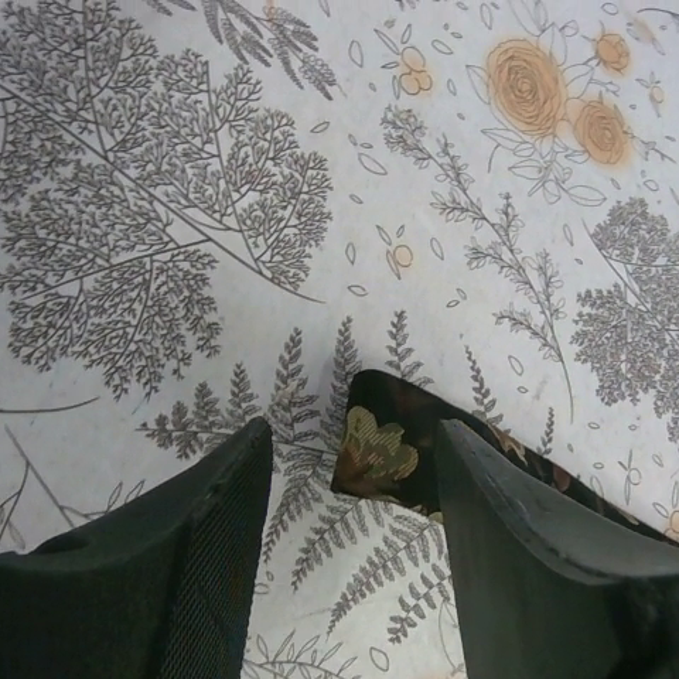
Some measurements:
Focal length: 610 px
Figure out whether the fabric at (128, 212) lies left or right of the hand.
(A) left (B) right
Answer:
A
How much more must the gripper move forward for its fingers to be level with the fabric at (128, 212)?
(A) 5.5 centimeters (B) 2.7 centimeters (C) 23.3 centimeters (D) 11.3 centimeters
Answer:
A
